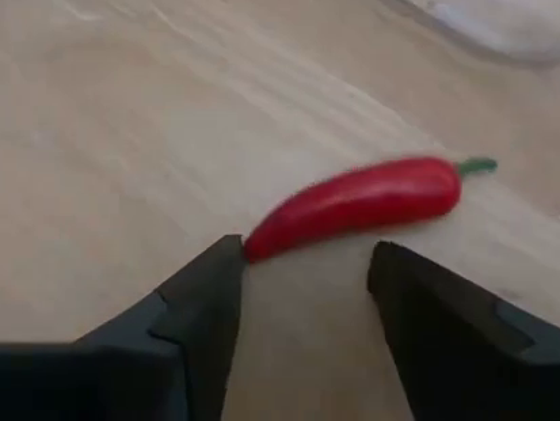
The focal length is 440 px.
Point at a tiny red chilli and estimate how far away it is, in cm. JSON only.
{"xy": [402, 190], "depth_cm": 10.1}
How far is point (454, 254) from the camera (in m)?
0.111
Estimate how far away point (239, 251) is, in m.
0.099
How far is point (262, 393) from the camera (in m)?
0.105
